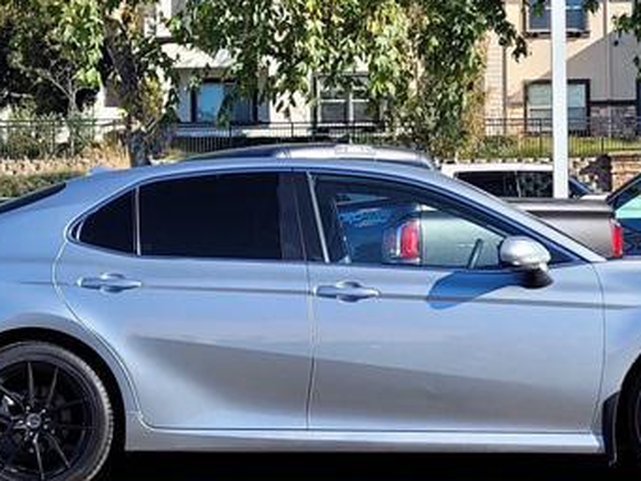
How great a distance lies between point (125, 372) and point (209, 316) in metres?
0.48

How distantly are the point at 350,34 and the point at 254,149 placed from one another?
648cm

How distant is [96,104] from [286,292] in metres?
37.1

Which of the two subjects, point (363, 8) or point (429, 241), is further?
point (363, 8)

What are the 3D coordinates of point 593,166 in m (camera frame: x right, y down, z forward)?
(6.01, -1.64, 28.49)

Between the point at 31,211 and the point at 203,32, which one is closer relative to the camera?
the point at 31,211

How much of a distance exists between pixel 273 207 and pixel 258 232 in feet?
0.46

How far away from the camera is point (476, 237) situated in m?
6.22

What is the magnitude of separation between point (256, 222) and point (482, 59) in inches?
371

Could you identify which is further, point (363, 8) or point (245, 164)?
point (363, 8)

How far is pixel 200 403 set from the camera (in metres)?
6.22

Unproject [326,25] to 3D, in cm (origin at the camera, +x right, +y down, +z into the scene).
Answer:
(6, -220, 1327)

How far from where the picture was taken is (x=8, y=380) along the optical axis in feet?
20.7

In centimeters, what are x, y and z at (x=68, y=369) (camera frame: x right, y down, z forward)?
(-120, 61, 624)

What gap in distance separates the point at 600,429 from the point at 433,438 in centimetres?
79

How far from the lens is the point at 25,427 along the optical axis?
631 centimetres

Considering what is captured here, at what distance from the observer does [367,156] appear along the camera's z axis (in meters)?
6.94

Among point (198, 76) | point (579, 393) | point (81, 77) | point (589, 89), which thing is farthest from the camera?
point (589, 89)

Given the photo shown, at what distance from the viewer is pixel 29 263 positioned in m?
6.34

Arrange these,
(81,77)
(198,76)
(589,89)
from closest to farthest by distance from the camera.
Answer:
(81,77) < (198,76) < (589,89)

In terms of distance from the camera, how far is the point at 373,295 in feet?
20.1

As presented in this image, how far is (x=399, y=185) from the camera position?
632 cm

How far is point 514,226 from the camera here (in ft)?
20.4
